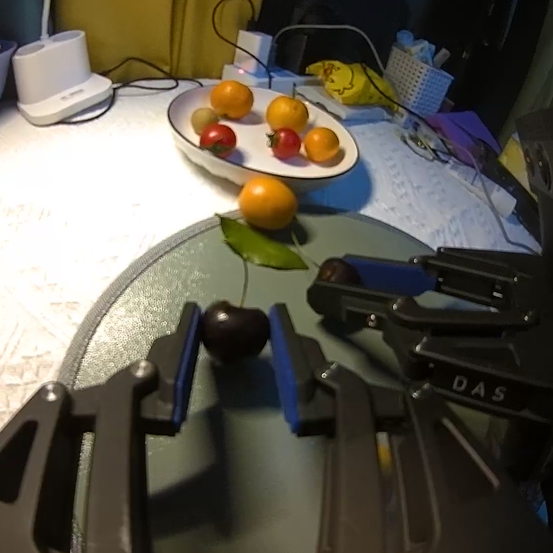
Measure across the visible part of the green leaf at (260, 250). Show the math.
Real size ≈ 5.3 cm
Opposite edges: (221, 230), (298, 269)
Size in the image = √((298 − 221)² + (269 − 230)²) = 86 px
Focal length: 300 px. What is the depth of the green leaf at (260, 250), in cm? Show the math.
Distance = focal length × real size ÷ size in the image = 300 × 5.3 ÷ 86 = 18.5 cm
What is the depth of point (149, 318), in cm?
14.4
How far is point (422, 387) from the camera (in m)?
0.07
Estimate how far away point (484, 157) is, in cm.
34.2
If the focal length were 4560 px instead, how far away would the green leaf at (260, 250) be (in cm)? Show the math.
Distance = focal length × real size ÷ size in the image = 4560 × 5.3 ÷ 86 = 281.0 cm
